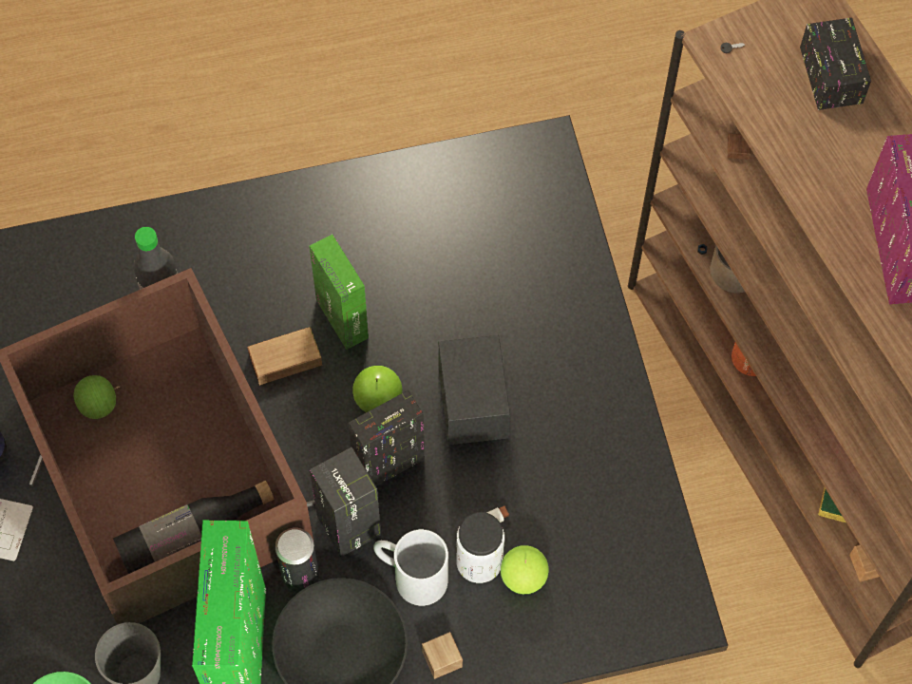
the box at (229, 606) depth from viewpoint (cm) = 255
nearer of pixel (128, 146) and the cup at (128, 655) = cup at (128, 655)
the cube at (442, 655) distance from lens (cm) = 278
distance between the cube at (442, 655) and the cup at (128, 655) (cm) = 44
